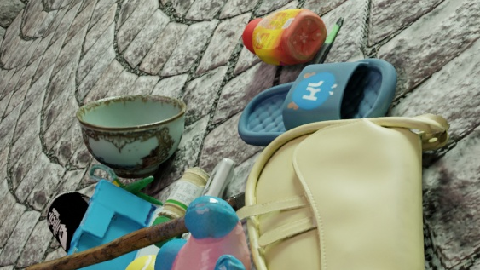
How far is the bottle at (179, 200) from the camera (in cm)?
97.6
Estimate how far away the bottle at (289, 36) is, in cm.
99.2
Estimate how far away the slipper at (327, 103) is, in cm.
83.4
